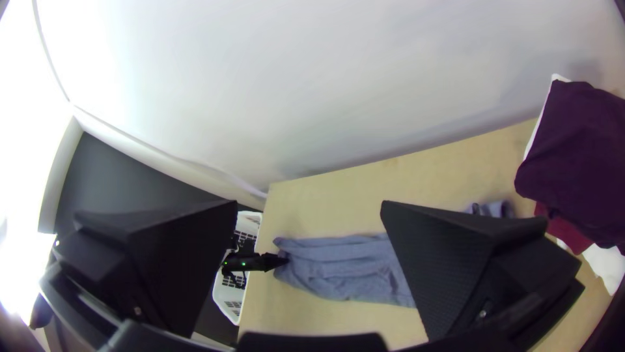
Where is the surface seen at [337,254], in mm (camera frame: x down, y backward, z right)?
(250, -491, 58)

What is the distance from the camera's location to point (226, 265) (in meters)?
0.597

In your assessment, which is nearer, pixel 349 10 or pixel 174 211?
pixel 174 211

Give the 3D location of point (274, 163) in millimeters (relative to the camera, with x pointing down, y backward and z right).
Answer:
(56, -873, -152)

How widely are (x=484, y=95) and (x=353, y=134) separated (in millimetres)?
358

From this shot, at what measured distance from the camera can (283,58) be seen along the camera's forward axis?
407 millimetres

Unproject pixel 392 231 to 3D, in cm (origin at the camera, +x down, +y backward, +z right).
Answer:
(3.7, -9.2, 3.6)

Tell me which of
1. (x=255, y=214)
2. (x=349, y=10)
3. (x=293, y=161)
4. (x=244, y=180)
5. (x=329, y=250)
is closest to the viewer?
(x=349, y=10)

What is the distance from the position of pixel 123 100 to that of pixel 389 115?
0.896 m

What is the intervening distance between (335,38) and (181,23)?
11.70 inches

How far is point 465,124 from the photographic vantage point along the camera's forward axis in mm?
453

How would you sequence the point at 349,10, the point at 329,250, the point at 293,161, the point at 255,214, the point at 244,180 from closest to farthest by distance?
the point at 349,10 → the point at 329,250 → the point at 293,161 → the point at 255,214 → the point at 244,180

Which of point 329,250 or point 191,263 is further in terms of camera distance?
point 329,250

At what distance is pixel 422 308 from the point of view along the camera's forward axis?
62mm

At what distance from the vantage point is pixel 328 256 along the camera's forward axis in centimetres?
51.0

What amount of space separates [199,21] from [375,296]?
64.5cm

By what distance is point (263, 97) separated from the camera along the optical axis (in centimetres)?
52.9

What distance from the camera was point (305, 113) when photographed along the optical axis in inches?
22.09

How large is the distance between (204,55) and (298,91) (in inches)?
8.95

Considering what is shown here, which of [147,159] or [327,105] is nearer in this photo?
[327,105]

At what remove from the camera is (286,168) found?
0.885 metres

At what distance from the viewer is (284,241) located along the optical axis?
0.693m

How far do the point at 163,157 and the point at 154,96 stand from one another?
0.668 meters
